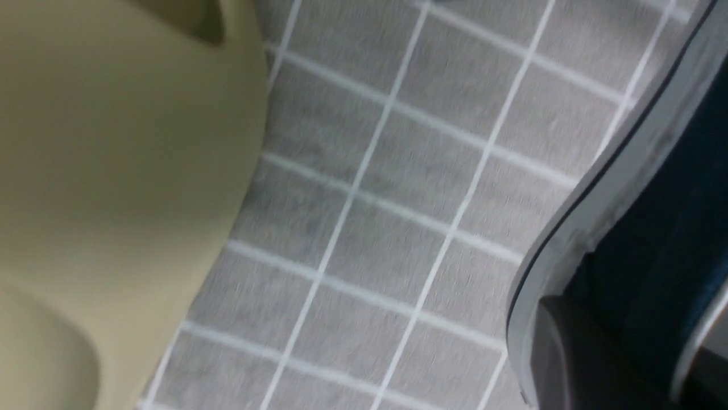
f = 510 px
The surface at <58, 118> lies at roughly 15.1 cm from the camera.
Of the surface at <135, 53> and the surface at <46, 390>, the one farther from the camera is the surface at <46, 390>.
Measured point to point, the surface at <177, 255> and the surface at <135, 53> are 6.9 cm apart.
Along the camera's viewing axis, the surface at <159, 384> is 23.7 cm out.
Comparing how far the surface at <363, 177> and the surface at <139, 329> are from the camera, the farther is the surface at <363, 177>.
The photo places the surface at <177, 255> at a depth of 18.2 cm.
